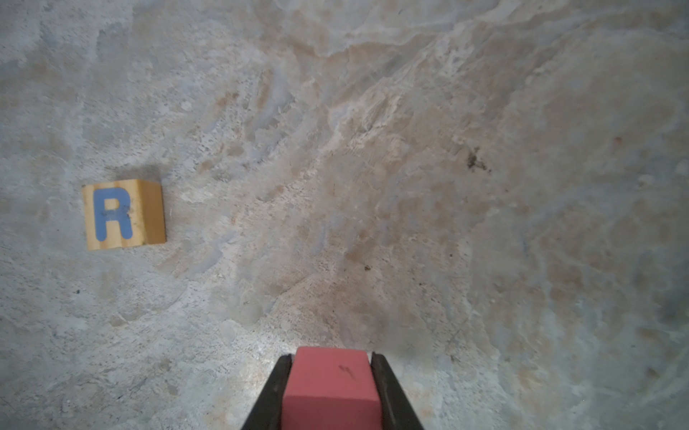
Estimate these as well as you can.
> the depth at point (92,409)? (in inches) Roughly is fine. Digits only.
5
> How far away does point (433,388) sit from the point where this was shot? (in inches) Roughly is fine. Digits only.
5
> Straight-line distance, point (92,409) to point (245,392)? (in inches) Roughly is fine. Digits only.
4
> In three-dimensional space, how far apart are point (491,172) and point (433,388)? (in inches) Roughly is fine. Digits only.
4
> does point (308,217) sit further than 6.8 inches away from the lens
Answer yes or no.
No
